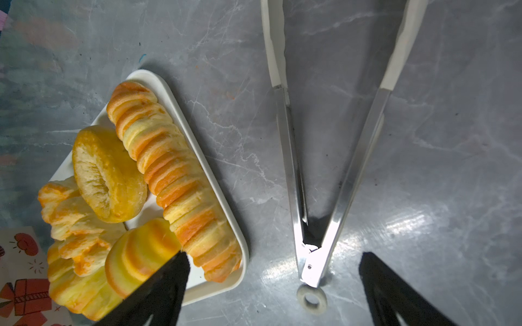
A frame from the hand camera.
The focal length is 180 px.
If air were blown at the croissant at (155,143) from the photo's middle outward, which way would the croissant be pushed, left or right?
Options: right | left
left
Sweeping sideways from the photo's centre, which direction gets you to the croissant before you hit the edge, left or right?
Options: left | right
left
